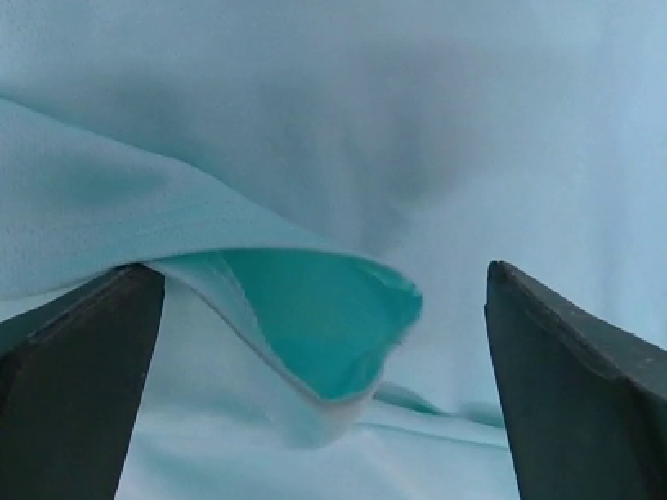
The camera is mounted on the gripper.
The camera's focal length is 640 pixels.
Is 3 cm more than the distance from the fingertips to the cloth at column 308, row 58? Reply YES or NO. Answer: NO
